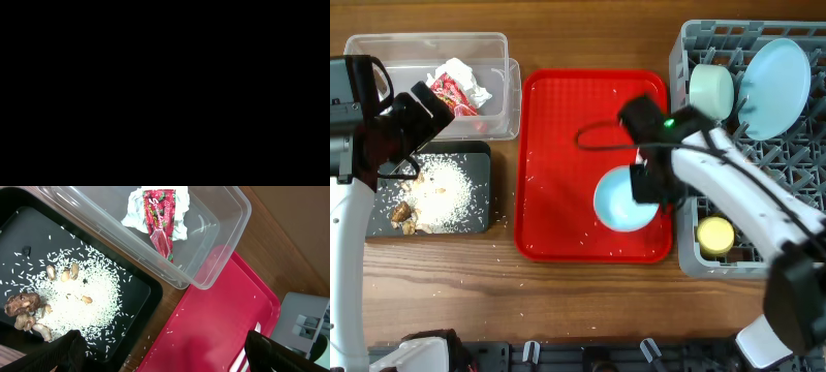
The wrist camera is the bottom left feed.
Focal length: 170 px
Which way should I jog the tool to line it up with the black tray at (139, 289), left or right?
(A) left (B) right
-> A
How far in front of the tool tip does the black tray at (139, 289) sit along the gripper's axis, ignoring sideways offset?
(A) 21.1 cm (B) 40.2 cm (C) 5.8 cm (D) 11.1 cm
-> A
